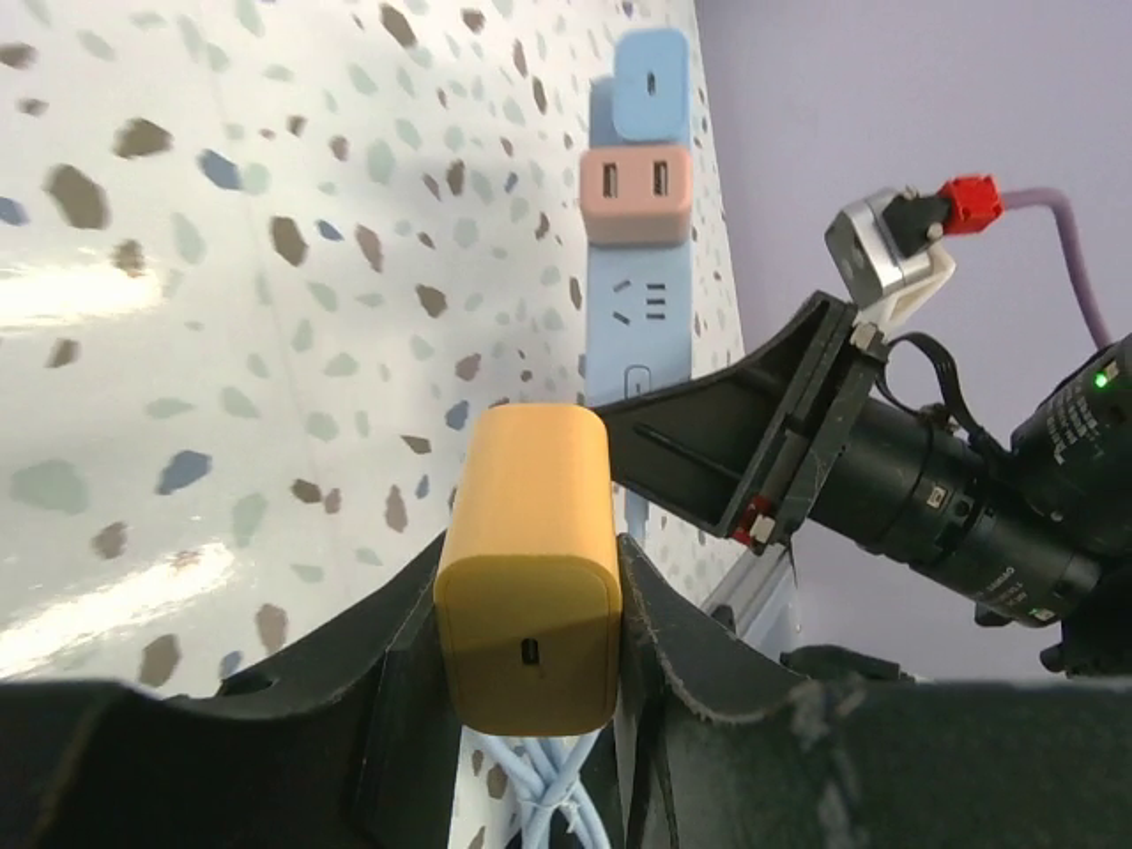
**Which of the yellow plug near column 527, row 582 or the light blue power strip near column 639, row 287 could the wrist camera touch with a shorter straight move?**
The yellow plug

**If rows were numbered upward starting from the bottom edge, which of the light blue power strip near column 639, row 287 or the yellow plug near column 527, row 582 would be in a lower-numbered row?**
The yellow plug

